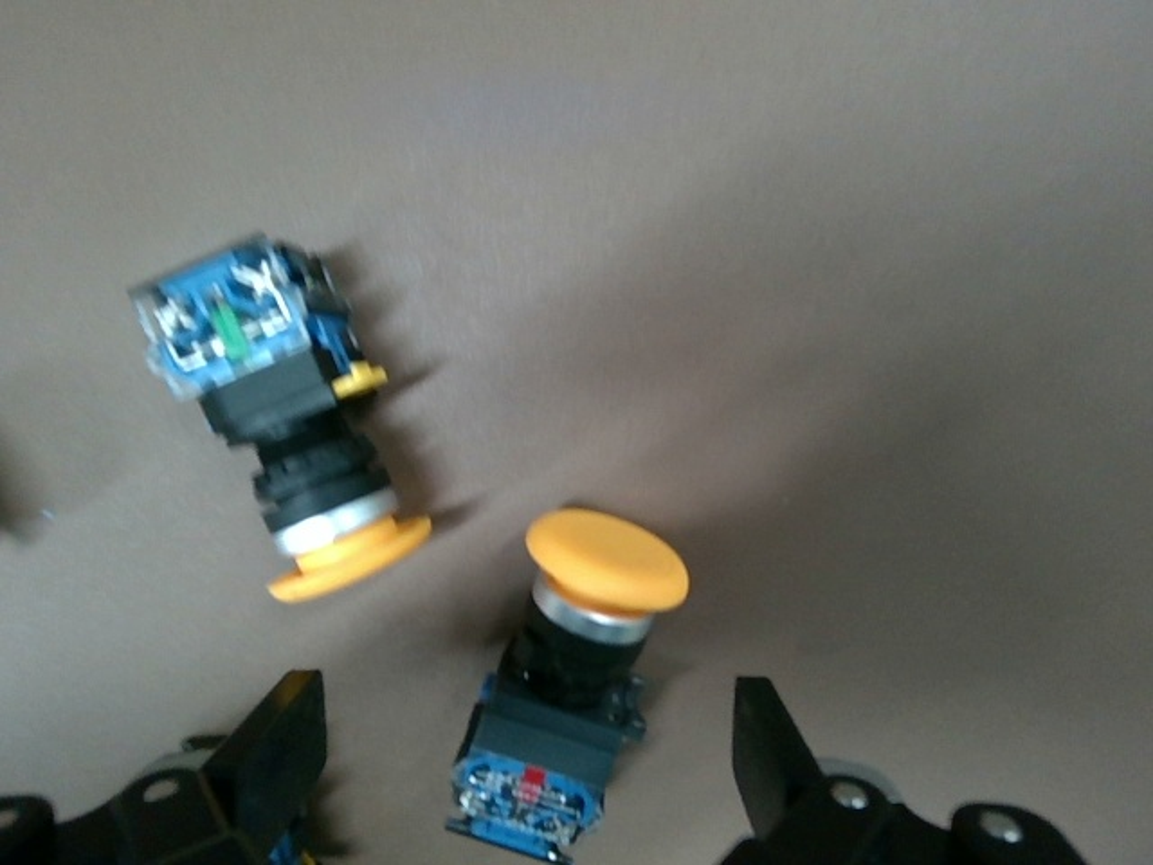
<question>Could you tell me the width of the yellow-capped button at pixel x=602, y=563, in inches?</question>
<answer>1.4 in</answer>
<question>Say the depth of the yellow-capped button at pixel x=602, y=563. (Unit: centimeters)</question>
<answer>14.9 cm</answer>
